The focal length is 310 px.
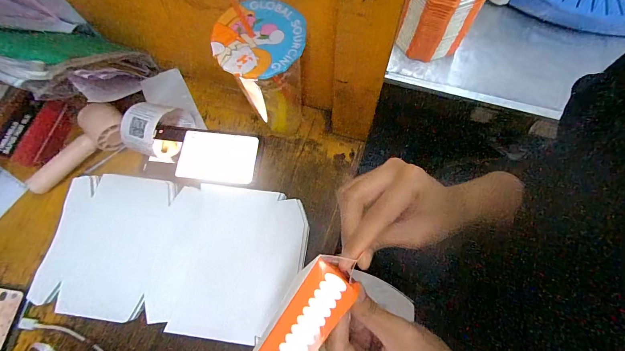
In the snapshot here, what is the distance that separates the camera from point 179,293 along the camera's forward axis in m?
0.388

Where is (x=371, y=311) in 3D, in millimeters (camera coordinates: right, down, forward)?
(42, 96, 222)

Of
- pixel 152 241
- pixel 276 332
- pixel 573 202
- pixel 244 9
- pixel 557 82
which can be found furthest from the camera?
pixel 557 82

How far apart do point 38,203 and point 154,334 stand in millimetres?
261

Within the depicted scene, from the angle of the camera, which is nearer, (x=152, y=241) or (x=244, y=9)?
(x=244, y=9)

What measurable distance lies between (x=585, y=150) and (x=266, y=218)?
0.370m

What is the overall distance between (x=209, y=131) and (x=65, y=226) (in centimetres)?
22.2

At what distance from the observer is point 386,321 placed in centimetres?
22.0

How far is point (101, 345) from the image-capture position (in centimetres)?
37.4

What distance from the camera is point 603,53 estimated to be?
1.605 feet

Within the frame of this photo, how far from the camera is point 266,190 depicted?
16.72 inches

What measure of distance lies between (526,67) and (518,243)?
296 millimetres

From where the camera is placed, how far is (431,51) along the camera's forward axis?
1.612 ft

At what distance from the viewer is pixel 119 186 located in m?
0.424

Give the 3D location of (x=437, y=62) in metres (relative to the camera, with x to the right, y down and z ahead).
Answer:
(0.206, -0.186, 0.517)

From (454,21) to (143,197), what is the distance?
49.4cm

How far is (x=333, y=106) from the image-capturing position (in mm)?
467

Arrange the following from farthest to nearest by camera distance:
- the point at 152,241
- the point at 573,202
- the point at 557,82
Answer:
the point at 557,82
the point at 152,241
the point at 573,202

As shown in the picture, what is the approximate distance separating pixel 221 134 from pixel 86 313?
0.278 meters

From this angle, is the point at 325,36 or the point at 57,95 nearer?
the point at 57,95

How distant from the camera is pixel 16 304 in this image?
0.389 meters

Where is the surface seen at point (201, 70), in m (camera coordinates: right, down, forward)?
(-0.172, -0.162, 0.486)

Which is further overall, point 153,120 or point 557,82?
point 557,82
